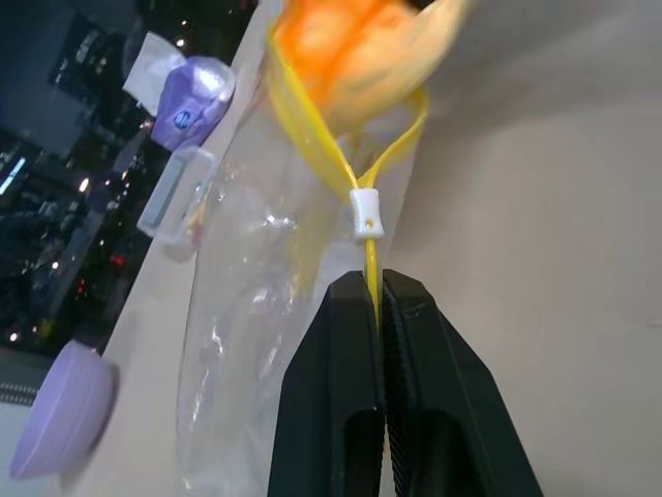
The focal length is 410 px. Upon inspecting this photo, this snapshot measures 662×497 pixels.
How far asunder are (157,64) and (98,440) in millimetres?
512

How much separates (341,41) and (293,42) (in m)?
0.02

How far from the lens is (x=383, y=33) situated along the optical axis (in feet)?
0.42

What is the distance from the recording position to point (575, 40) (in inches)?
6.08

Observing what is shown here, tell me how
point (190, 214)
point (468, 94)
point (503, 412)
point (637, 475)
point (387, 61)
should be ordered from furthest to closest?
point (190, 214), point (468, 94), point (387, 61), point (637, 475), point (503, 412)

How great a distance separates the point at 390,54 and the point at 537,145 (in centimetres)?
6.5

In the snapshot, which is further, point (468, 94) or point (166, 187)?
point (166, 187)

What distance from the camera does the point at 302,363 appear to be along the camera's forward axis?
0.07 m

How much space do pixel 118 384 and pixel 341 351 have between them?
1.471 ft

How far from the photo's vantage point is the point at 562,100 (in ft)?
0.48

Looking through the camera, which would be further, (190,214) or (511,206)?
(190,214)

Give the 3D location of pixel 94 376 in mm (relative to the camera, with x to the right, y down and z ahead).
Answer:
(-234, 122, 401)

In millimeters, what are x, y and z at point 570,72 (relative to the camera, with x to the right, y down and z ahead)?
(89, -67, 150)

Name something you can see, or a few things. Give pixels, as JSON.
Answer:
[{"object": "clear plastic bag", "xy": [260, 269]}]

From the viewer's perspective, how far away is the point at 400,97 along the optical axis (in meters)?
0.13

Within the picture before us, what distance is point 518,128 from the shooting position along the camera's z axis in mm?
158

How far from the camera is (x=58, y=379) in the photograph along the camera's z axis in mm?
449

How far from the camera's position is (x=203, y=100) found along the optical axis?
534 millimetres
